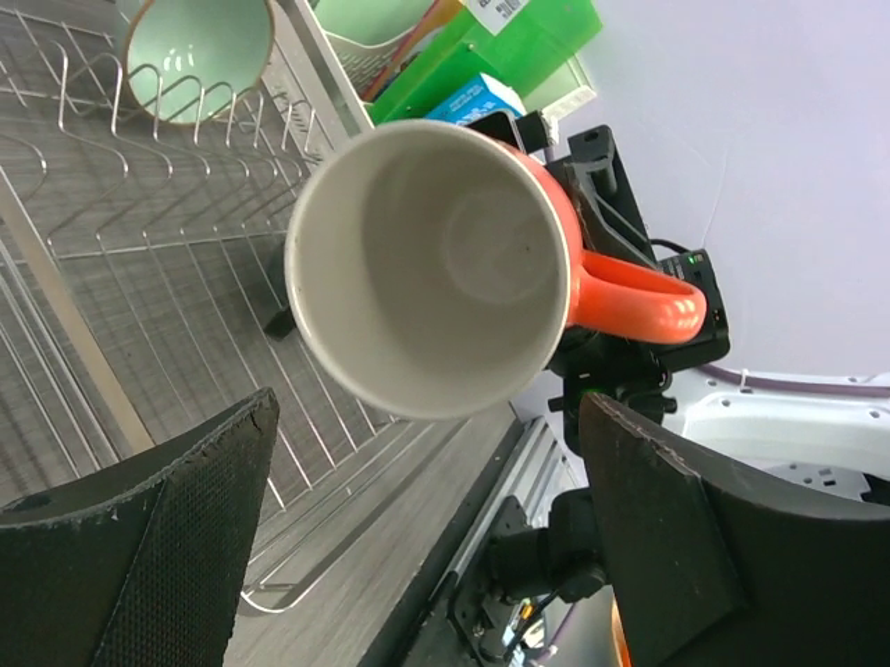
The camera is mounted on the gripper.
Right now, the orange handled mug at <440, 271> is 6.0 centimetres from the gripper tips.
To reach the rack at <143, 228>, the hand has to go left.
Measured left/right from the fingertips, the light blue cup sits 17.5 centimetres to the left.
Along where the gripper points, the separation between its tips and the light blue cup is 34.4 centimetres.
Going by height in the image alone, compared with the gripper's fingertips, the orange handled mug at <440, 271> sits higher.
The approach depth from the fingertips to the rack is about 22.5 centimetres.
